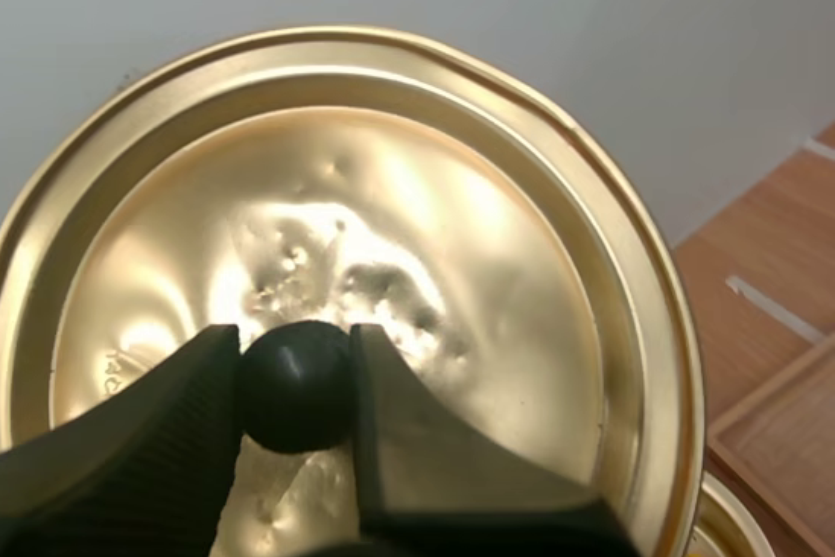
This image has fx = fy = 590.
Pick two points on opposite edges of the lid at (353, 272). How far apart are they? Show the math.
True span ≈ 15.9 cm
Edge pixels: (4, 224), (690, 319)
Span in the image = √((690 - 4)² + (319 - 224)²) = 693 px
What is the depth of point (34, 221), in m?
0.14
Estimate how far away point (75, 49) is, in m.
0.27
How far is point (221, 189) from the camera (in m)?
0.15
